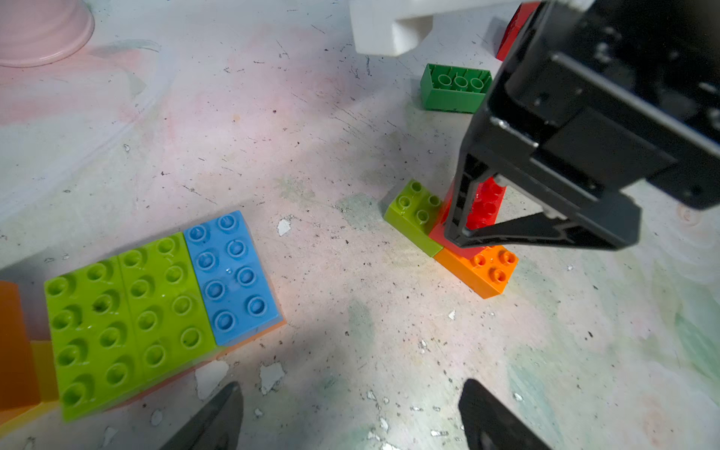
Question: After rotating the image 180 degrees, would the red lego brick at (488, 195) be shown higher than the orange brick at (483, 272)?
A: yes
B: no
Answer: B

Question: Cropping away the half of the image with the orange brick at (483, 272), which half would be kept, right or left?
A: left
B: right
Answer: A

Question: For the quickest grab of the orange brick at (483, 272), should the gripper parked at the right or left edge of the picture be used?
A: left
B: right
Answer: B

